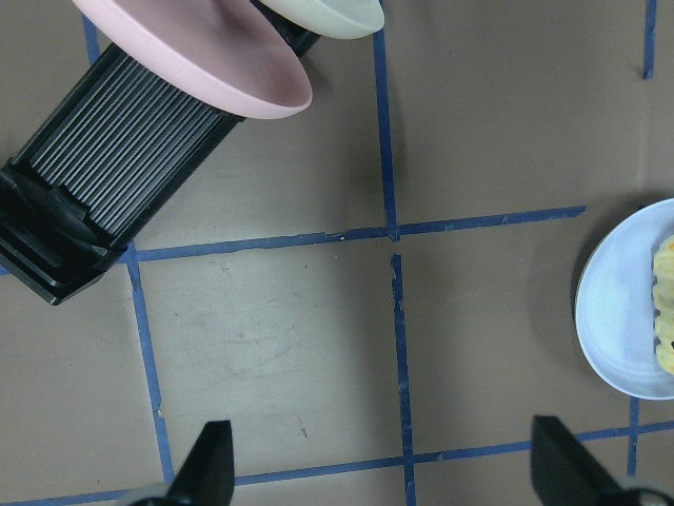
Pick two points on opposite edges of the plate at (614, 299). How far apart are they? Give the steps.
Real span ≈ 17.5 cm
Edge pixels: (624, 220), (624, 392)
Apparent span = 392 - 220 = 172 px
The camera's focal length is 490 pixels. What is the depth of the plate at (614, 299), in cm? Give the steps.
Distance from the camera = focal length * real span / apparent span = 490 * 17.5 / 172 = 49.9 cm
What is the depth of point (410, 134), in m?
0.44
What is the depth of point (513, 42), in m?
0.43
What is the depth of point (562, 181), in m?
0.46
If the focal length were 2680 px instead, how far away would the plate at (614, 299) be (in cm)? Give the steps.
Distance from the camera = focal length * real span / apparent span = 2680 * 17.5 / 172 = 272.7 cm
